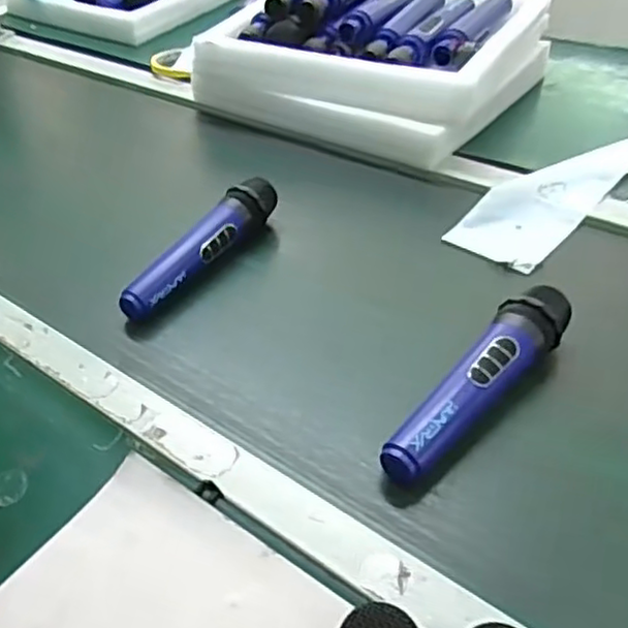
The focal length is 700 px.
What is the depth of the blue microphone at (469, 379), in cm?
50.4
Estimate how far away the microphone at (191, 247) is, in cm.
66.6
